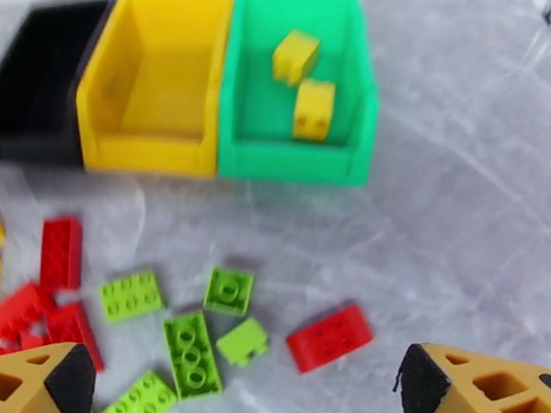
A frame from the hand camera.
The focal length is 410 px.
**Which side should I shove the yellow plastic bin at pixel 148,93 from, right or left, so it slides out of the frame across the closer side edge?**
right

**From the camera's view, which way should the gripper move to get away from the yellow lego at pixel 312,116: left or right?**
left

